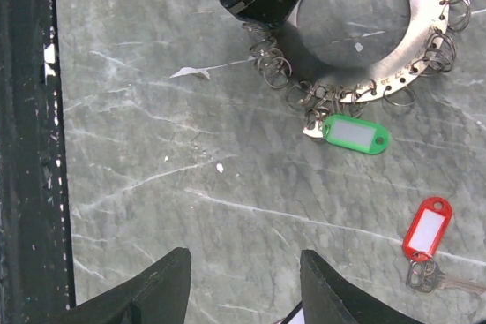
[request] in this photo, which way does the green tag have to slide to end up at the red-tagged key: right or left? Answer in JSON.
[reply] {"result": "right"}
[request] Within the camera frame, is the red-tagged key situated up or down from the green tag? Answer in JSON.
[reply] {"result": "down"}
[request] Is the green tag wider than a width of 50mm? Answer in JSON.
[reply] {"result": false}
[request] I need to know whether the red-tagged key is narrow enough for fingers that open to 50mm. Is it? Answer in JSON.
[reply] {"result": true}
